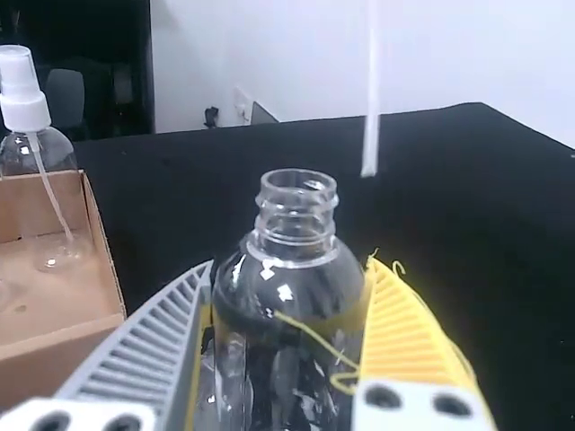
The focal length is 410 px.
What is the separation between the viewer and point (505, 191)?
1.616ft

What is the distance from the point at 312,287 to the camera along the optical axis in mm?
106

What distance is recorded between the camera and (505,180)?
1.697 feet

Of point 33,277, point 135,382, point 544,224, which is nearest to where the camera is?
point 135,382

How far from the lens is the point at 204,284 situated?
11.4cm

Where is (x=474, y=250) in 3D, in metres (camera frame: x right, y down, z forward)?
(0.185, 0.039, 0.384)

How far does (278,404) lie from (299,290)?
33 millimetres

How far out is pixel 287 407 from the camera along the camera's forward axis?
0.111 metres

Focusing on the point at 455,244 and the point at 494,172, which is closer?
the point at 455,244

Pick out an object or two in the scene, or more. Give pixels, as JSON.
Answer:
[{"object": "open clear bottle", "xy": [292, 297]}, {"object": "cardboard box", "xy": [54, 333]}]

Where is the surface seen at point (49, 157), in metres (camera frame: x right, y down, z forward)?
(-0.150, -0.034, 0.271)

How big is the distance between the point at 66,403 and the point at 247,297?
0.047m

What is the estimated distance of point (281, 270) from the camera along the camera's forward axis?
0.107 metres

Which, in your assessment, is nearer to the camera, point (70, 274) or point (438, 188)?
point (70, 274)

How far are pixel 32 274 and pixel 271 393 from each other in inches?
10.67

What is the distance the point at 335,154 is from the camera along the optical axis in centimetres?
52.7

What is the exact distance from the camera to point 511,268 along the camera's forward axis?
14.54 inches

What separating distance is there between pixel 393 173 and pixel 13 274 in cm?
40.0
